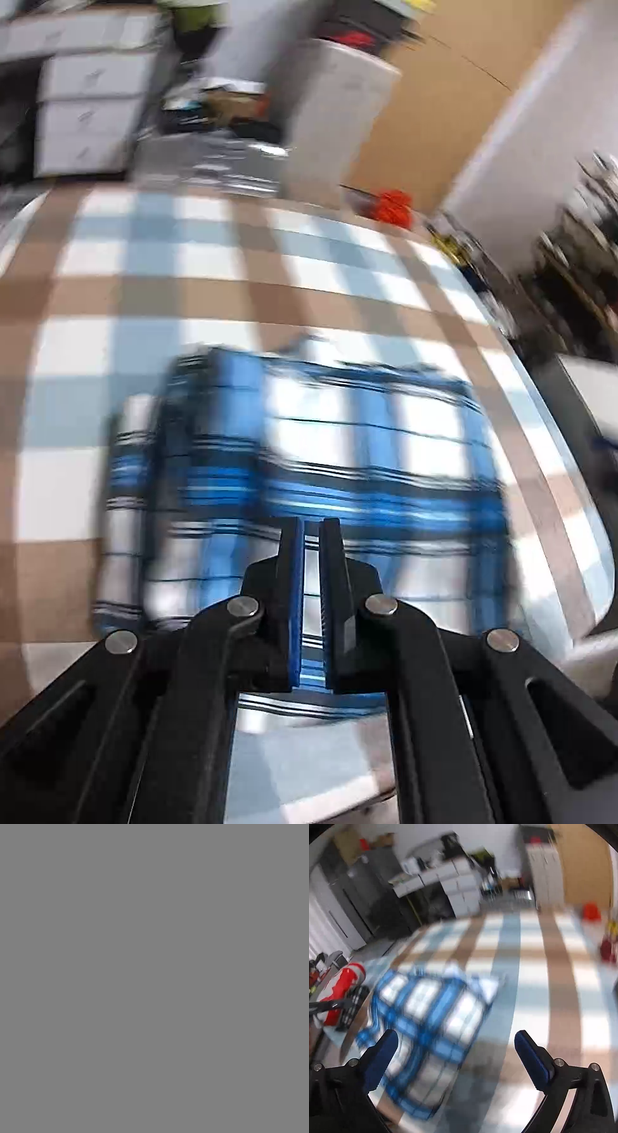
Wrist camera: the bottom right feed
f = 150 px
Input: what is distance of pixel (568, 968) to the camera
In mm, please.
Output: around 259 millimetres
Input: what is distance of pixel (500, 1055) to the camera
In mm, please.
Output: around 190 millimetres
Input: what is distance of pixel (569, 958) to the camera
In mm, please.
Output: around 274 millimetres
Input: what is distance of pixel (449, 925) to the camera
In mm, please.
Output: around 574 millimetres
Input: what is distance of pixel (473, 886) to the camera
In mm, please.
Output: around 1191 millimetres
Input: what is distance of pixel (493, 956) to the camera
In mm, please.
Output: around 359 millimetres
